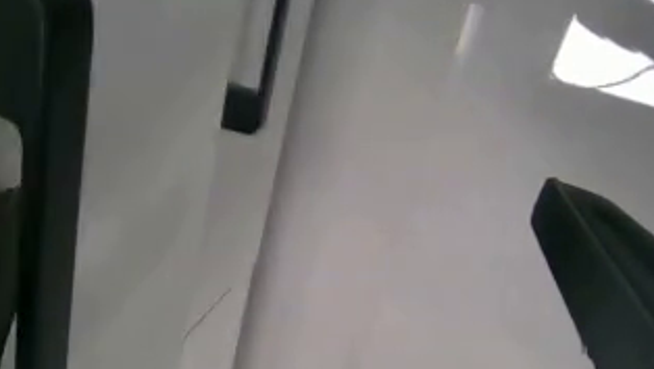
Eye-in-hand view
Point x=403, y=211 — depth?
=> Roughly 51.3 centimeters from the viewpoint.
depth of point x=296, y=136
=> Roughly 52.1 centimeters from the viewpoint.
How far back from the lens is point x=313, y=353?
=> Somewhere near 56.5 centimeters.
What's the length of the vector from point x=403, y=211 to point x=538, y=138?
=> That's roughly 10.6 centimeters.
